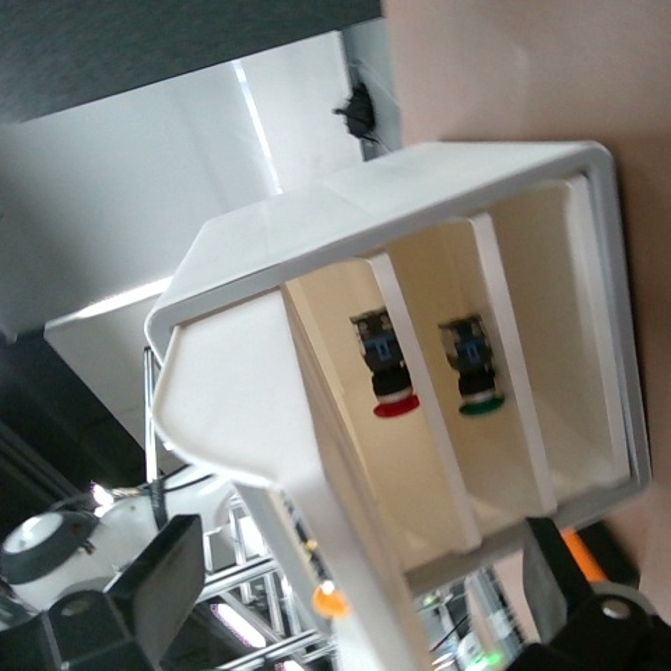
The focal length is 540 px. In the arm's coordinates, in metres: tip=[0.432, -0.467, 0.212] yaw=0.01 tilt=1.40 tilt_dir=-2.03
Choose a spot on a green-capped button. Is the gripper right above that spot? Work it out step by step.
Green-capped button: pixel (473, 366)
Going straight down, the gripper lands at: (363, 546)
Error right in the image ≈ -0.109 m (as if seen from straight overhead; perspective puts the point's pixel right of the landing spot)
Error up in the image ≈ -0.228 m (as if seen from straight overhead; perspective puts the point's pixel above the landing spot)
Image right, in the arm's axes = (cos(yaw), sin(yaw)) = (cos(0.01), sin(0.01)) = (1.000, 0.010)
Image up, in the arm's axes = (-sin(yaw), cos(yaw)) = (-0.010, 1.000)
Move = error right × image right + error up × image up = -0.109 × (1.000, 0.010) + (-0.228) × (-0.010, 1.000) = (-0.107, -0.229) m
Target = tip + move = (0.432, -0.467) + (-0.107, -0.229) = (0.325, -0.696) m
Length of the move = √((-0.107)² + (-0.229)²) = 0.253 m
Lined up (within 0.02 m)? 0.253 ≥ 0.02, so no
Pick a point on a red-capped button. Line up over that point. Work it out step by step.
Red-capped button: pixel (385, 371)
Going straight down, the gripper lands at: (363, 546)
Error right in the image ≈ -0.121 m (as if seen from straight overhead; perspective puts the point's pixel right of the landing spot)
Error up in the image ≈ -0.199 m (as if seen from straight overhead; perspective puts the point's pixel above the landing spot)
Image right, in the arm's axes = (cos(yaw), sin(yaw)) = (cos(0.01), sin(0.01)) = (1.000, 0.010)
Image up, in the arm's axes = (-sin(yaw), cos(yaw)) = (-0.010, 1.000)
Move = error right × image right + error up × image up = -0.121 × (1.000, 0.010) + (-0.199) × (-0.010, 1.000) = (-0.119, -0.200) m
Target = tip + move = (0.432, -0.467) + (-0.119, -0.200) = (0.313, -0.667) m
Length of the move = √((-0.119)² + (-0.200)²) = 0.233 m
Lined up to begin with (within 0.02 m)? 0.233 ≥ 0.02, so no
